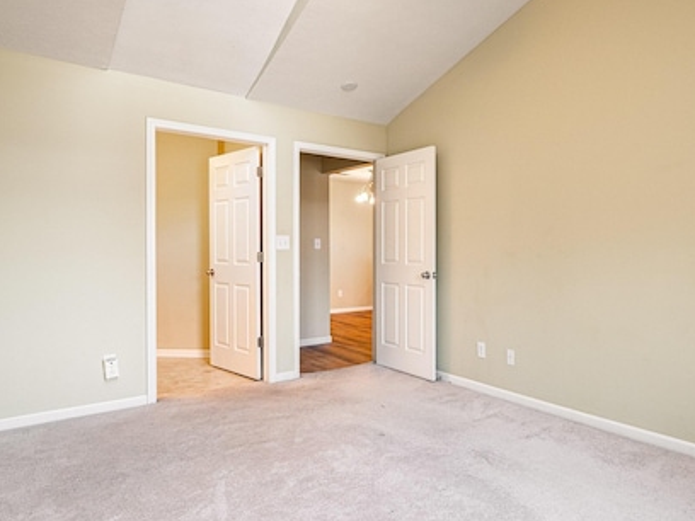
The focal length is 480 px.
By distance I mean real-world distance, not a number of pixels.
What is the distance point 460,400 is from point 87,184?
10.2ft

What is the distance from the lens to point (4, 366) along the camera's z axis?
347 centimetres

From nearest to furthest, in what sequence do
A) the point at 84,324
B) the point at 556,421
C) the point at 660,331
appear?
the point at 660,331 < the point at 556,421 < the point at 84,324

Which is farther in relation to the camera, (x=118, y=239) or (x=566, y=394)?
(x=118, y=239)

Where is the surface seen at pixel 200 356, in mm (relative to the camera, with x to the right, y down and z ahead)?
(-1541, 1053, 5607)

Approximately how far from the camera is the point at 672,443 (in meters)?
2.56

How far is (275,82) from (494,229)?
2.14 metres

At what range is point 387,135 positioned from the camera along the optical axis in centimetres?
492

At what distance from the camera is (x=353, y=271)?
922cm

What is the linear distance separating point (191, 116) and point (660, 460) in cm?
402

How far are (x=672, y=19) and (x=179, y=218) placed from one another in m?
4.91

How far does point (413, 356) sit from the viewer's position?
442 centimetres

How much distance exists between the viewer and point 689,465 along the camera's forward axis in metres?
2.35

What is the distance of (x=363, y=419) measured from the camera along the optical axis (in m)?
3.34

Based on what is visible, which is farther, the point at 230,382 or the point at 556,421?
the point at 230,382

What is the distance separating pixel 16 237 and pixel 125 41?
4.78 ft

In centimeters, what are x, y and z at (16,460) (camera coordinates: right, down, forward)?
(-176, 109, 297)

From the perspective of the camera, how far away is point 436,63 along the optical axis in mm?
4042

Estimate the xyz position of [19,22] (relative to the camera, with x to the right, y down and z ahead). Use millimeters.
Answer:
(-1916, -1425, 3271)

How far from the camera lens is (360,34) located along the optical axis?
3.63m

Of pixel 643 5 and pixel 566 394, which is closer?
pixel 643 5

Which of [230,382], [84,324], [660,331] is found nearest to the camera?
[660,331]

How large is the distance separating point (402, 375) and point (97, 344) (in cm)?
241
